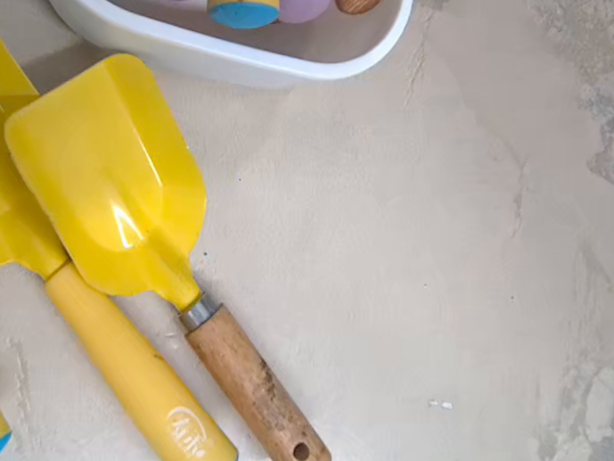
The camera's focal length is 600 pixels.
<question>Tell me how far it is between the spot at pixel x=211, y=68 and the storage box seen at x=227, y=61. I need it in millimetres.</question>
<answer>21 mm</answer>
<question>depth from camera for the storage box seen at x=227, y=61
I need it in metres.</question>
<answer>0.226 m</answer>
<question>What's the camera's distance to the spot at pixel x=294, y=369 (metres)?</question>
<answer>0.293 m</answer>
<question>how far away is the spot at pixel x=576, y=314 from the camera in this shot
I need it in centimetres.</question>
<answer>38.2 cm</answer>
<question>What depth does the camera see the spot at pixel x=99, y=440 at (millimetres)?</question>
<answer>251 mm</answer>
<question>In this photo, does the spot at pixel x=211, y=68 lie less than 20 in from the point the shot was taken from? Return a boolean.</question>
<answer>true</answer>
